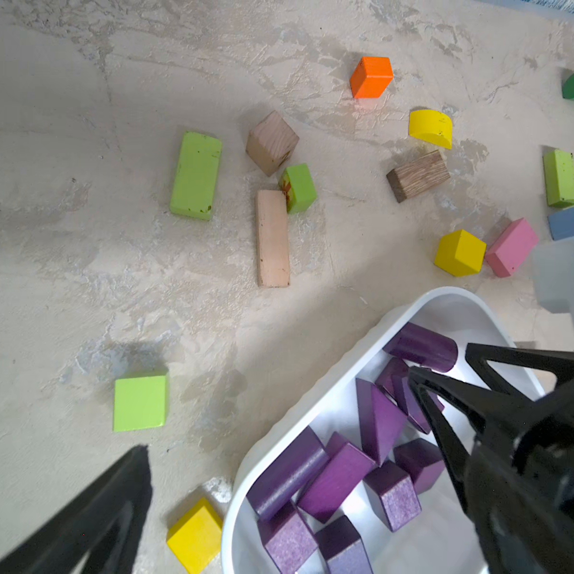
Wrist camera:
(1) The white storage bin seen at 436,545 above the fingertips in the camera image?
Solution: No.
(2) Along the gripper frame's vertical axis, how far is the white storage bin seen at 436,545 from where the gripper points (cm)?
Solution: About 19.1 centimetres down.
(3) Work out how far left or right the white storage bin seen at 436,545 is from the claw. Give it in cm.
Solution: Approximately 9.6 centimetres to the right.
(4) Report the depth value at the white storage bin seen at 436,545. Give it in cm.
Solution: Roughly 24.3 centimetres.
